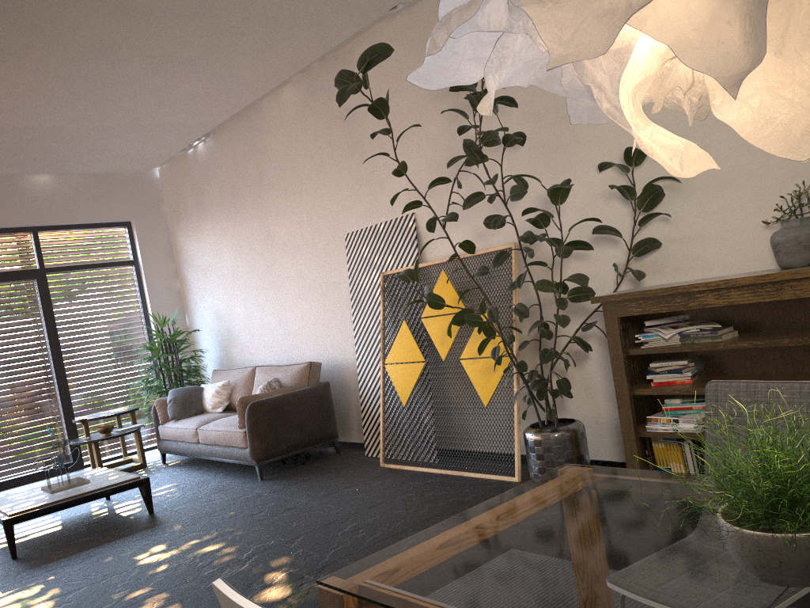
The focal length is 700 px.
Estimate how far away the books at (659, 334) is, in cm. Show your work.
Opposite edges: (635, 335), (697, 331)
Physical size ~ 35.6 cm
Size in the image = sqrt((697 - 635)**2 + (335 - 331)**2) = 62 px
Distance = focal length * physical size / size in the image = 700 * 35.6 / 62 = 401.9 cm
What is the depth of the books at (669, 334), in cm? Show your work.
Opposite edges: (635, 336), (695, 329)
Physical size ~ 34.8 cm
Size in the image = sqrt((695 - 635)**2 + (336 - 329)**2) = 60 px
Distance = focal length * physical size / size in the image = 700 * 34.8 / 60 = 406.0 cm
